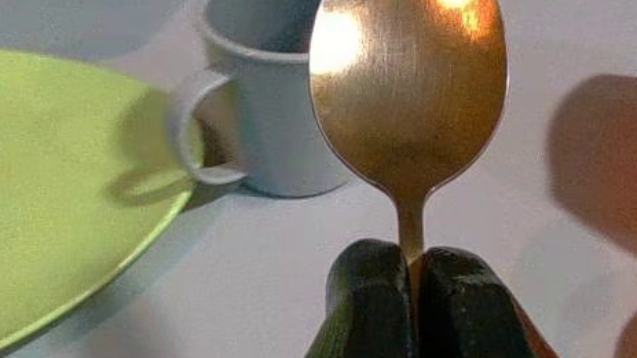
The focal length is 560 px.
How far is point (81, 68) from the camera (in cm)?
31.0
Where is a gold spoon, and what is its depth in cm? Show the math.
Pixel: (409, 44)
Edges: (309, 53), (491, 136)
Apparent span = √((491 - 309)² + (136 - 53)²) = 200 px
Physical span ≈ 4.1 cm
Distance from the camera = focal length × physical span / apparent span = 560 × 4.1 / 200 = 11.5 cm
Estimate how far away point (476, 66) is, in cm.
11.5
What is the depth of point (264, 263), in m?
0.23
